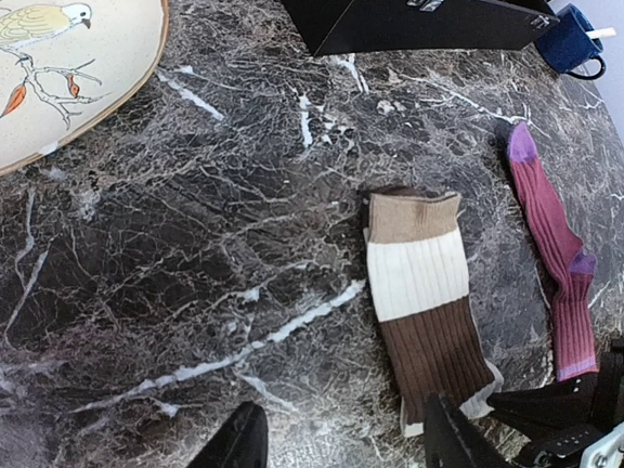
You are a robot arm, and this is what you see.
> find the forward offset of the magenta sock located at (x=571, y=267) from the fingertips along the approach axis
213 mm
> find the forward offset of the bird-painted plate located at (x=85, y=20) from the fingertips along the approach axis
139 mm
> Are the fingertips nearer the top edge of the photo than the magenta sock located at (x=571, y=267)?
no
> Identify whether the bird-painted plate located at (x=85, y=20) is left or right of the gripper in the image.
left
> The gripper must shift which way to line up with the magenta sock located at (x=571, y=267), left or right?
right
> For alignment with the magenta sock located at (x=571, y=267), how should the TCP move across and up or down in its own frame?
233 mm right; 90 mm down
